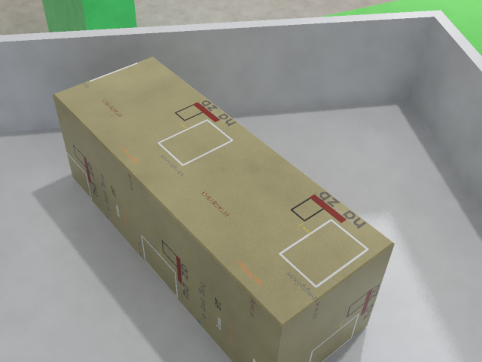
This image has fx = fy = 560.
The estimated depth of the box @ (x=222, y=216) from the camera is ten inches.
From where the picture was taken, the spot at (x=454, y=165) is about fifteen inches away.
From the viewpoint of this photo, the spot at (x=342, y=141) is sixteen inches away.
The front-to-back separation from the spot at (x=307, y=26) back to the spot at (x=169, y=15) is seventy-nine inches.
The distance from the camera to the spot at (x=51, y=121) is sixteen inches.
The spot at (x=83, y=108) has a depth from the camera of twelve inches.
